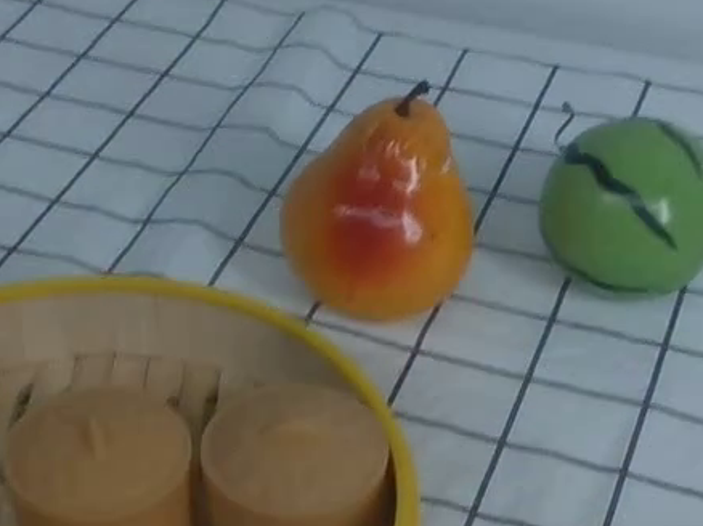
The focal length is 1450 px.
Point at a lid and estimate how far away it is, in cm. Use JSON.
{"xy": [97, 443], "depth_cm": 47.5}
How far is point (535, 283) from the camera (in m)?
0.641
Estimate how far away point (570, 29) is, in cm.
80.2
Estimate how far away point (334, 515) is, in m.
0.461
